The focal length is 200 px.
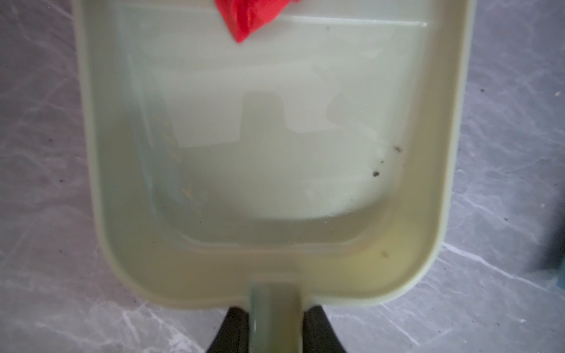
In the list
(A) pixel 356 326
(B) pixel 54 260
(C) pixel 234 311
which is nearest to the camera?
(C) pixel 234 311

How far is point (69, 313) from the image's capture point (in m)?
0.097

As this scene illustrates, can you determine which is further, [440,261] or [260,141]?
[440,261]

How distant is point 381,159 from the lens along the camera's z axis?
0.292 ft

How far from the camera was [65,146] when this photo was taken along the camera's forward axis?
3.18 inches

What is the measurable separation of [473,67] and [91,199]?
0.569ft

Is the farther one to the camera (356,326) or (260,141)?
(356,326)

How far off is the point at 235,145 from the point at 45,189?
8.3 cm

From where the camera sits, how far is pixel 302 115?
83 millimetres

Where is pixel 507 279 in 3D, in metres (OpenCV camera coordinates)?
(0.131, 0.056, 0.111)

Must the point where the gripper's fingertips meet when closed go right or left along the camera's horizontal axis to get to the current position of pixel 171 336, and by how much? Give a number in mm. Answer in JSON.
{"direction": "left", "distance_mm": 54}

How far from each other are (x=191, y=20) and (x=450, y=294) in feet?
0.584

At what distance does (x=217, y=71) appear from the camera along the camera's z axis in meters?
0.078

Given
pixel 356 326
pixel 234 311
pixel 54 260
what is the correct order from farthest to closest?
pixel 356 326, pixel 54 260, pixel 234 311

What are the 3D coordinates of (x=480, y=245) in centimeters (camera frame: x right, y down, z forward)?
(10.9, 3.6, 10.5)

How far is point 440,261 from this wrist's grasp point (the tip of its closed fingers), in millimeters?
90

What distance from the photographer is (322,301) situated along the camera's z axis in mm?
73

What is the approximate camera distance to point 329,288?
0.253 feet

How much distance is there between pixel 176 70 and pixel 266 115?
0.038 m

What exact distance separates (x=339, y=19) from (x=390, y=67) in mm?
28

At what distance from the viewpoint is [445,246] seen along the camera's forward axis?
0.340ft

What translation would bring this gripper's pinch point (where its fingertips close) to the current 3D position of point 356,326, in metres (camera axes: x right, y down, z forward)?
(0.046, 0.030, 0.017)

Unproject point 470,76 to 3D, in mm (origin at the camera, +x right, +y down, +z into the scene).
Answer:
(85, -39, 86)

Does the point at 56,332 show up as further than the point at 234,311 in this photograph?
Yes

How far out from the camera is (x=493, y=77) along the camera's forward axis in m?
0.087

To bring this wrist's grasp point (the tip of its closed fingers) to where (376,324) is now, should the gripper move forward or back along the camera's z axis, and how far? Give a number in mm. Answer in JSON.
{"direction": "forward", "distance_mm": 18}

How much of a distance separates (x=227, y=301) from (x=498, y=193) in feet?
0.448
